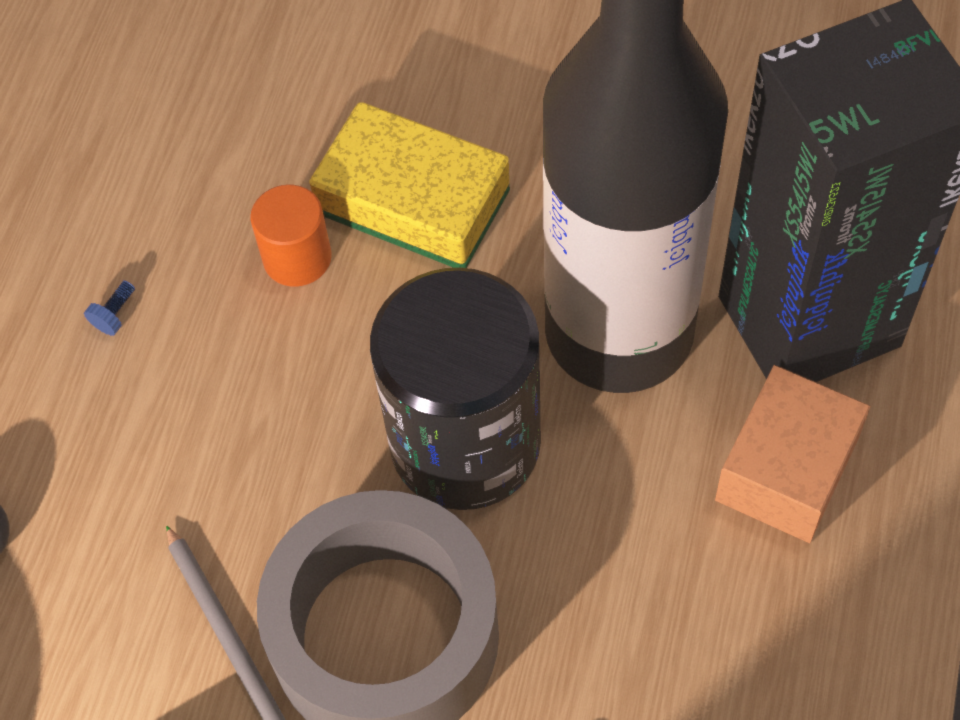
Question: depth from camera for the box at pixel (791,453)
Round it. Reply in plain English.
Answer: The distance from the camera to the box at pixel (791,453) is 31 in.

Question: depth from camera for pixel (882,553)
Round it. Reply in plain English.
Answer: The distance from the camera to pixel (882,553) is 31 in.

Question: depth from camera for the can at pixel (459,386)
Round it. Reply in plain English.
Answer: The distance from the camera to the can at pixel (459,386) is 28 in.

Question: depth from camera for the cylinder at pixel (291,235)
Round it. Reply in plain English.
Answer: The distance from the camera to the cylinder at pixel (291,235) is 33 in.

Question: depth from camera for pixel (627,246)
Round it. Reply in plain English.
Answer: The distance from the camera to pixel (627,246) is 28 in.

